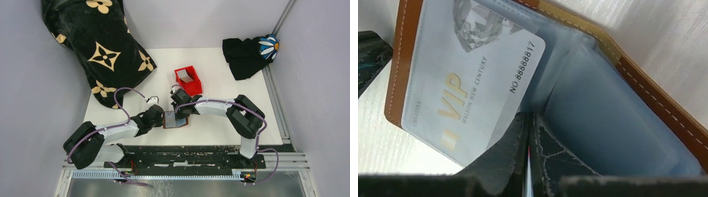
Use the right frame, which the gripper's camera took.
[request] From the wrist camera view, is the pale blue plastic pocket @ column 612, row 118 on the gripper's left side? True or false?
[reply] False.
